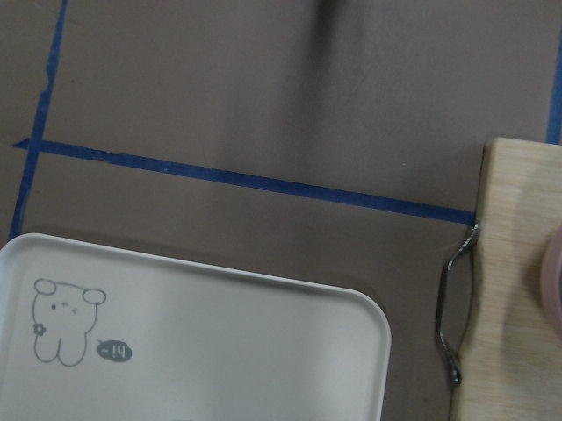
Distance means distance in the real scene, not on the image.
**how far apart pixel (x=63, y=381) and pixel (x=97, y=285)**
~0.079m.

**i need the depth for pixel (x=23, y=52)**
~0.341m.

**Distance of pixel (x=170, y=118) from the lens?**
~0.327m.

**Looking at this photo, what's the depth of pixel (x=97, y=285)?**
~0.319m.

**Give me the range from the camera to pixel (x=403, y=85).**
~0.316m.

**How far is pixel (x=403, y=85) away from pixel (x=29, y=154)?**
~0.307m.

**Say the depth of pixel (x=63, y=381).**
~0.316m.

